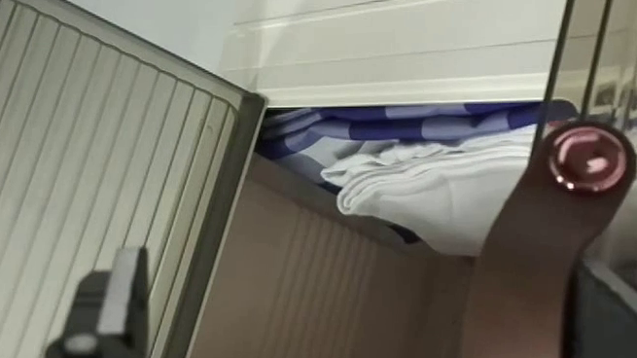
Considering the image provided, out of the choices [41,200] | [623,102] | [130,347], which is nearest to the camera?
[130,347]

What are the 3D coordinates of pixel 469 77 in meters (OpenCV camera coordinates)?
(0.059, -0.041, 0.301)

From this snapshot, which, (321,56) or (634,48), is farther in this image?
(321,56)

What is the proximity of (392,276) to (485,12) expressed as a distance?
0.285 metres

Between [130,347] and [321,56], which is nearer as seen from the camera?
[130,347]

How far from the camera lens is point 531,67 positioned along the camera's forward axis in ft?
0.932

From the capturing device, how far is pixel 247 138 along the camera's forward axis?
0.397 metres

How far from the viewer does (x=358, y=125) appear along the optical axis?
382 millimetres

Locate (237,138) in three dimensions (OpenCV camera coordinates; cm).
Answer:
(-4.5, -2.3, 39.6)

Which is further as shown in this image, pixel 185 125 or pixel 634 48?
pixel 185 125

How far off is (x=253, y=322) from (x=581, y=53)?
0.277 metres

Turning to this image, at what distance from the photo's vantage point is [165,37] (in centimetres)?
100.1

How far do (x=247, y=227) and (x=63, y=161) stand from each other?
0.146m

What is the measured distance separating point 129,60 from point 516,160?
194mm

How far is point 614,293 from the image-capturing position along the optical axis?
0.479ft

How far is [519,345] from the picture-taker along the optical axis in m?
0.159

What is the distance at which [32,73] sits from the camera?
1.090ft

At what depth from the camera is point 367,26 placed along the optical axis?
0.348 m

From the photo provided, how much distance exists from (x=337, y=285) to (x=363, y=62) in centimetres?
21.7

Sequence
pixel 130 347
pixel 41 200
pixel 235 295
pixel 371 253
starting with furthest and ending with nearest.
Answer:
1. pixel 371 253
2. pixel 235 295
3. pixel 41 200
4. pixel 130 347

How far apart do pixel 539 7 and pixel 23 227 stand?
0.807 feet

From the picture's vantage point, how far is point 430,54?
0.317 meters

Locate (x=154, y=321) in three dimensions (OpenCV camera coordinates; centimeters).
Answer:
(-8.7, 7.6, 36.9)
